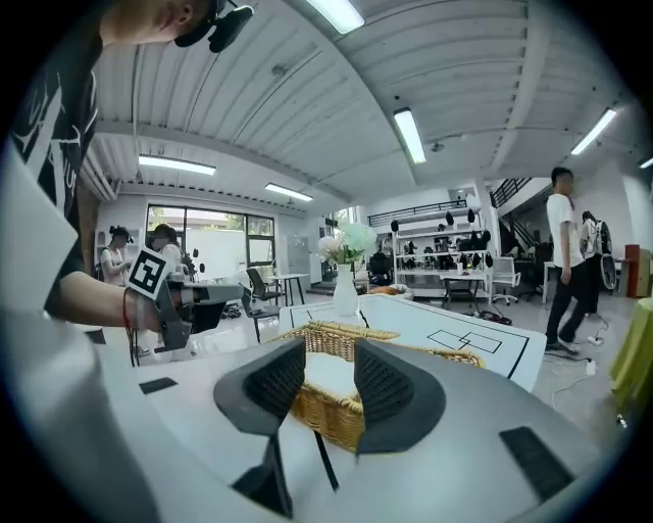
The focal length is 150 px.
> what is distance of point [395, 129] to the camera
1.76 m
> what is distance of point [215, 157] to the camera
2.04 m
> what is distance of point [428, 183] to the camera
3.20 m
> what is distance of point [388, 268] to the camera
3.95 m
